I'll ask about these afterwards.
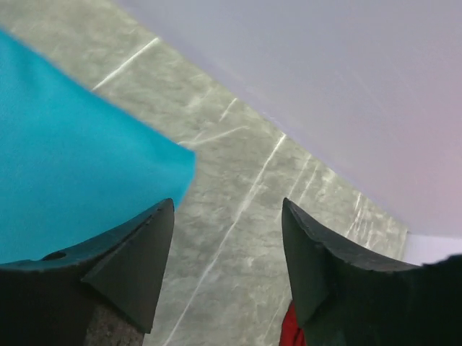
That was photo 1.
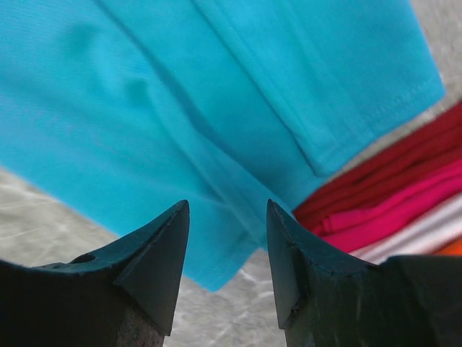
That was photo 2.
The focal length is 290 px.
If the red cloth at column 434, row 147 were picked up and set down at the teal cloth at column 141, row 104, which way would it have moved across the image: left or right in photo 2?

left

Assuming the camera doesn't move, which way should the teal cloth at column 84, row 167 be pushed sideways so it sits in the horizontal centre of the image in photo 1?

right

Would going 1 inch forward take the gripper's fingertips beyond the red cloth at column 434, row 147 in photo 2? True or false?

false

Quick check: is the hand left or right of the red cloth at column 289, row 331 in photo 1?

left

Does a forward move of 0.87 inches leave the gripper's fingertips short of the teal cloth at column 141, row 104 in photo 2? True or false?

true

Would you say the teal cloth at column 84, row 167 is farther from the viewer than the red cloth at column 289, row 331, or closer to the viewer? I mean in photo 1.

closer

